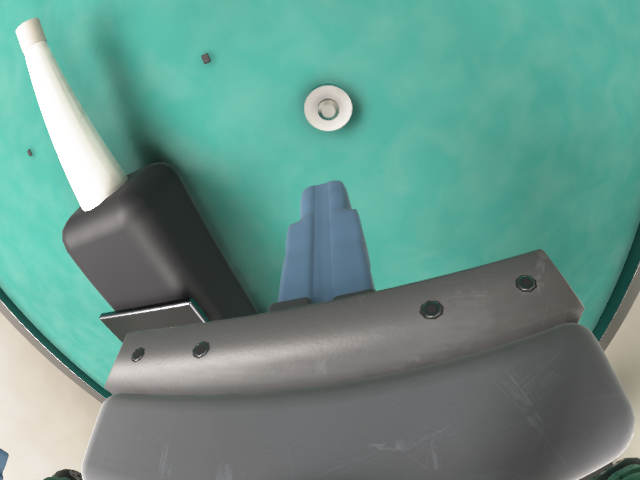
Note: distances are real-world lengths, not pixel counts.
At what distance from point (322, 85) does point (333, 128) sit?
35mm

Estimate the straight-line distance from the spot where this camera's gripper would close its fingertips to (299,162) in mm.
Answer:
125

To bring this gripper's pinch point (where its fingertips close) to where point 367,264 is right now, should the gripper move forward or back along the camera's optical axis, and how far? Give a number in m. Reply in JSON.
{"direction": "back", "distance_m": 0.058}

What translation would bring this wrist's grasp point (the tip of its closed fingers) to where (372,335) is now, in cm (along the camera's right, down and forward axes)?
(0.6, 3.6, -9.4)

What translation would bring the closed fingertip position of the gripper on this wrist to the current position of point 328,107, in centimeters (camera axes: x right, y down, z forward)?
(0.3, -7.7, 6.6)

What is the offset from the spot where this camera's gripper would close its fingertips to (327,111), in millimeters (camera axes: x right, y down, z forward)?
(2, -75, 67)

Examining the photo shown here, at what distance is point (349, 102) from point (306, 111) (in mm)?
33

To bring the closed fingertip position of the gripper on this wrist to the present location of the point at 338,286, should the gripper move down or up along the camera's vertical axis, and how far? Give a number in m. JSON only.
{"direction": "down", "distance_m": 0.031}

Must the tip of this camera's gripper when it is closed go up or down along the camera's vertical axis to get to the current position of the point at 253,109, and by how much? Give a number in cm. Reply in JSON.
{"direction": "up", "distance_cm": 8.6}

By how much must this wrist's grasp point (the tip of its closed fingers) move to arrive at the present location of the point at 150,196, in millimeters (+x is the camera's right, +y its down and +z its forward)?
(-127, -13, 58)

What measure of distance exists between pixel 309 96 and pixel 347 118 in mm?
33

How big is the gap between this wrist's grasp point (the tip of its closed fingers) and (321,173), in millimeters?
126

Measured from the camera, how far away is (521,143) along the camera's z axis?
24.8 centimetres

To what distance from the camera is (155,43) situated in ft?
0.648

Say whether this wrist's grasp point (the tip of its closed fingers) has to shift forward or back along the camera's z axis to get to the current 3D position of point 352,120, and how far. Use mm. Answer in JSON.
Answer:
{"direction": "forward", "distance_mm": 92}

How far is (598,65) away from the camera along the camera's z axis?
0.191 metres

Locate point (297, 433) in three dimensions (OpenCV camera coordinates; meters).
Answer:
(-0.004, 0.031, 0.045)

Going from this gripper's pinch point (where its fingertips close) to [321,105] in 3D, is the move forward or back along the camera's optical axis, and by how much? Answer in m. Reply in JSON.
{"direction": "forward", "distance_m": 0.066}

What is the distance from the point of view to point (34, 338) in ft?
1.407

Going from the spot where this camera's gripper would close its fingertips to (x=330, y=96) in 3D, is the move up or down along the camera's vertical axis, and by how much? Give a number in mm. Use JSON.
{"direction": "up", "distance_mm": 88}
